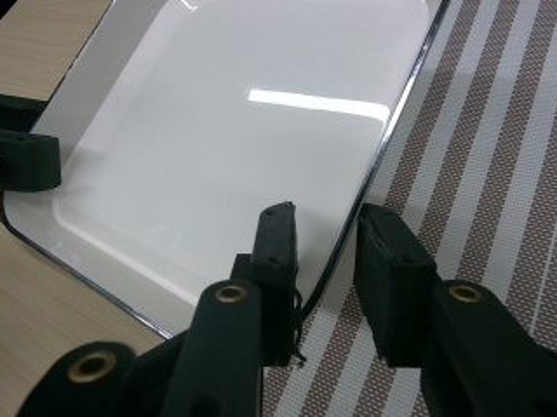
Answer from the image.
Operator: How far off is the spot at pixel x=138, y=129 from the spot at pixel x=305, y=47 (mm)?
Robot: Approx. 79 millimeters
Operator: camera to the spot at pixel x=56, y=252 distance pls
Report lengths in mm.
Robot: Approx. 146 millimeters
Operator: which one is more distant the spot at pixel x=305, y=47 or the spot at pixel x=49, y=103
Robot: The spot at pixel x=49, y=103
